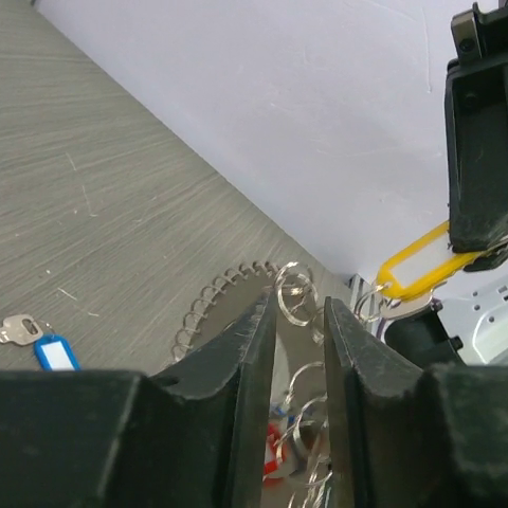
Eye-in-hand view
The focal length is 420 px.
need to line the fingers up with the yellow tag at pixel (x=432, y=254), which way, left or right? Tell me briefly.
For the yellow tag at pixel (x=432, y=254), it's right.
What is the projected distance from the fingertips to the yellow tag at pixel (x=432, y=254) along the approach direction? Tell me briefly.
The yellow tag at pixel (x=432, y=254) is 0.014 m ahead.
